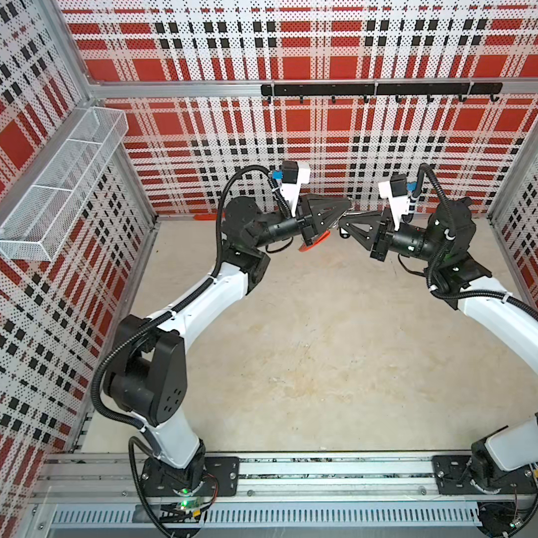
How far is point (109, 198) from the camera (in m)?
1.05
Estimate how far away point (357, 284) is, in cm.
105.7
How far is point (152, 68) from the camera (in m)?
0.90
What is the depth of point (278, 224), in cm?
65.8
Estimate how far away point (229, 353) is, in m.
0.93
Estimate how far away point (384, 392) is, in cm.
86.7
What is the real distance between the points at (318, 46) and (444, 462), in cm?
96.9
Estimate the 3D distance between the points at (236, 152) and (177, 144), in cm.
17.0
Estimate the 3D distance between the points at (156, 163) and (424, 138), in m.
0.82
